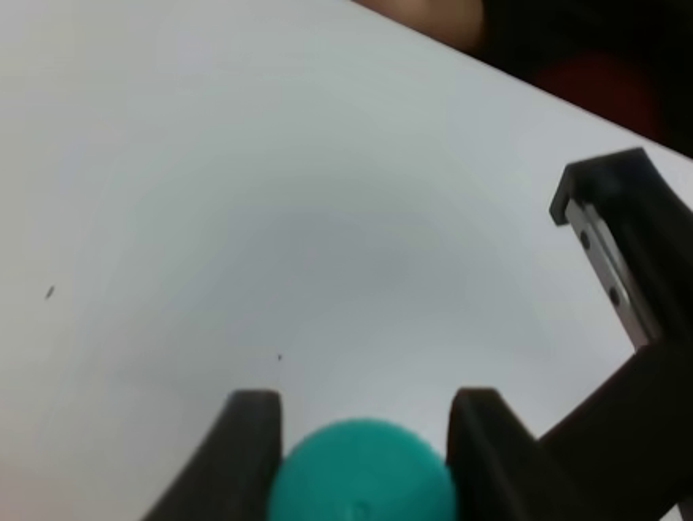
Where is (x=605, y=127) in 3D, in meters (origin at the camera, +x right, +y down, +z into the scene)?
(0.145, -0.074, 0.540)

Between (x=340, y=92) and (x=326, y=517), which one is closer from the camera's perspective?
(x=326, y=517)

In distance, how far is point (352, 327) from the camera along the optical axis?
41.4 cm

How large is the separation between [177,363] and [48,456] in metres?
0.06

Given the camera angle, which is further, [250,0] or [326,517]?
[250,0]

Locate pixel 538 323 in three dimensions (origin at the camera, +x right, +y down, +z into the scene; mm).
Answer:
(86, 28, 438)

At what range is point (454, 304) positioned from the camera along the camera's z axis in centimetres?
43.4

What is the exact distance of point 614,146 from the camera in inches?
20.85

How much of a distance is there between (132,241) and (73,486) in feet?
0.38

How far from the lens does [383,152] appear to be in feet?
1.60

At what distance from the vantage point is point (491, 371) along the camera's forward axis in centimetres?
41.5

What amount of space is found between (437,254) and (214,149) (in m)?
0.12

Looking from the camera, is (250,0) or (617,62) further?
(617,62)

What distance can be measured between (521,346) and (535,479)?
344 mm

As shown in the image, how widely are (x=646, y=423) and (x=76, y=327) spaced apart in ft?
0.86

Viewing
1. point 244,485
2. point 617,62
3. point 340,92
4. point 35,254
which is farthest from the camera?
point 617,62

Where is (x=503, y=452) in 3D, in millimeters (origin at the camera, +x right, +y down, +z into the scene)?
(15, 18, 94)

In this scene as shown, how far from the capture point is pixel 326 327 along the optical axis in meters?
0.41

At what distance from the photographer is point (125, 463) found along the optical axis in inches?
13.88

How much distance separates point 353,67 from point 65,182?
0.587 ft

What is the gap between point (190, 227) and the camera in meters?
0.43

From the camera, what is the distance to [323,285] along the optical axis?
42.5cm

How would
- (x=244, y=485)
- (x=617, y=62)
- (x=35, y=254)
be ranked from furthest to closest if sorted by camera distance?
1. (x=617, y=62)
2. (x=35, y=254)
3. (x=244, y=485)
